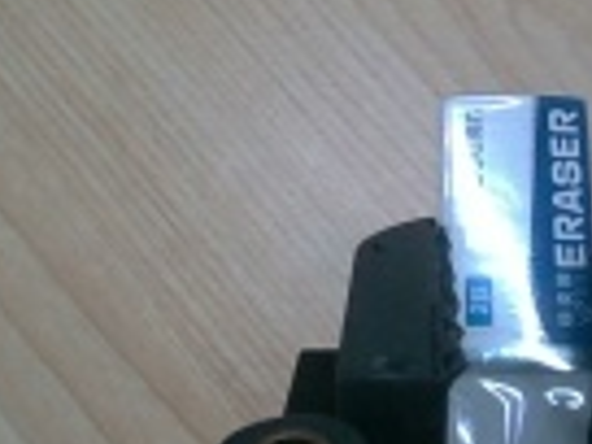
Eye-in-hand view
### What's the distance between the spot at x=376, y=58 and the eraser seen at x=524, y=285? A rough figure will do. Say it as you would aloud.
One hundred nine millimetres

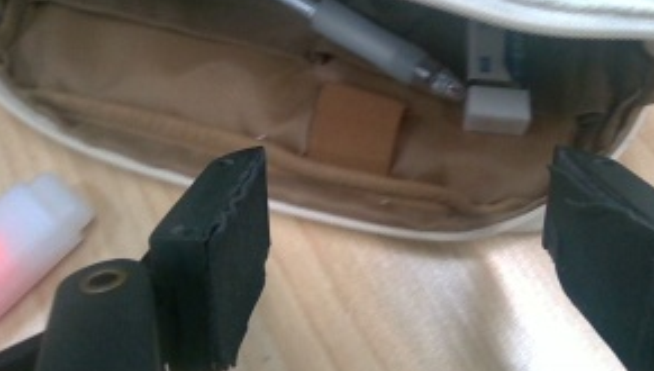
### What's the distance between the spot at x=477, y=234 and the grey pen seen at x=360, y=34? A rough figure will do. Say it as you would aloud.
Seventy-one millimetres

